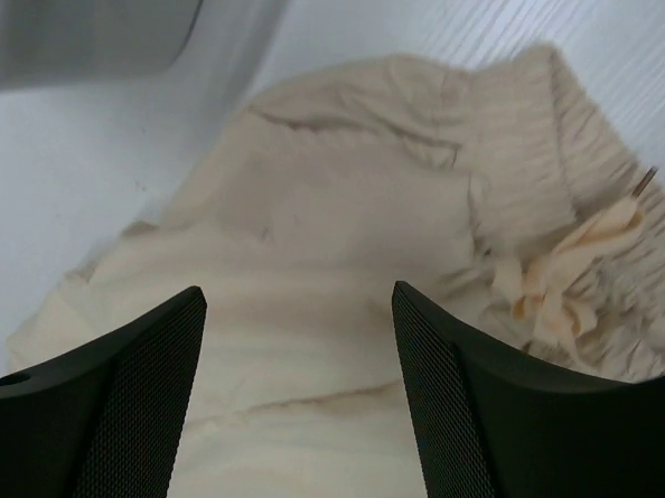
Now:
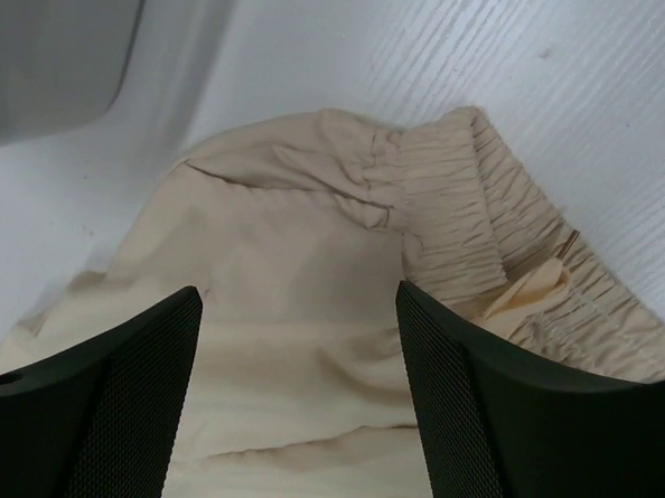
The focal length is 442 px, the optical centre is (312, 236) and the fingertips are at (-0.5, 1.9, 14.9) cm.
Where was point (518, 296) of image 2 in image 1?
[589, 234]
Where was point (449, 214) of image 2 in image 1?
[519, 154]
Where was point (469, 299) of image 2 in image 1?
[535, 239]
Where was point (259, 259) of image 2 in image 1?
[320, 201]
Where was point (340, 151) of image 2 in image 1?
[408, 94]
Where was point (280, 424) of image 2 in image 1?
[329, 371]
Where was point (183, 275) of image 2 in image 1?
[240, 220]
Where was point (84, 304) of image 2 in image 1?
[139, 249]
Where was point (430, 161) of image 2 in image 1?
[503, 100]
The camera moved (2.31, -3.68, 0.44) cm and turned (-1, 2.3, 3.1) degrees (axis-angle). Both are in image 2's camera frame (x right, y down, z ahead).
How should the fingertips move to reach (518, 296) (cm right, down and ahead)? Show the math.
In image 1: (589, 234)
Lens distortion: small
Corrected for the turn = (589, 234) rotated by (1, -2.3, -3.1) degrees = (564, 212)
Disparity in y = 212 − 296 = -84 px
Pixels from centre = 212 − 236 = -24 px
Depth = (focal length × move down − pixels from centre × move ahead) ÷ disparity = (442 × (-3.68) − (-24) × 0.44) ÷ (-84) = (-1626.56 − (-10.56)) ÷ (-84) = -1616 ÷ (-84) = 19.2 cm
Right of the camera = (x − centre x) × depth ÷ focal length = (518 − 312) × 19.2 ÷ 442 = 8.9 cm
Down from the camera = (y − centre y) × depth ÷ focal length = (296 − 236) × 19.2 ÷ 442 = 2.6 cm
From the fingertips = (right, down, depth) − fingertips = (8.9, 2.6, 19.2) − (-0.5, 1.9, 14.9) = (9.4, 0.7, 4.3) cm
Between the fingers? no
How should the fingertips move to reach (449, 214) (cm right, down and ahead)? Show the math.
In image 1: (519, 154)
Lens distortion: small
Corrected for the turn = (519, 154) rotated by (1, -2.3, -3.1) degrees = (494, 137)
Disparity in y = 137 − 214 = -77 px
Pixels from centre = 137 − 236 = -99 px
Depth = (focal length × move down − pixels from centre × move ahead) ÷ disparity = (442 × (-3.68) − (-99) × 0.44) ÷ (-77) = (-1626.56 − (-43.56)) ÷ (-77) = -1583 ÷ (-77) = 20.6 cm
Right of the camera = (x − centre x) × depth ÷ focal length = (449 − 312) × 20.6 ÷ 442 = 6.4 cm
Down from the camera = (y − centre y) × depth ÷ focal length = (214 − 236) × 20.6 ÷ 442 = -1.0 cm
From the fingertips = (right, down, depth) − fingertips = (6.4, -1.0, 20.6) − (-0.5, 1.9, 14.9) = (6.9, -2.9, 5.7) cm
Between the fingers? no
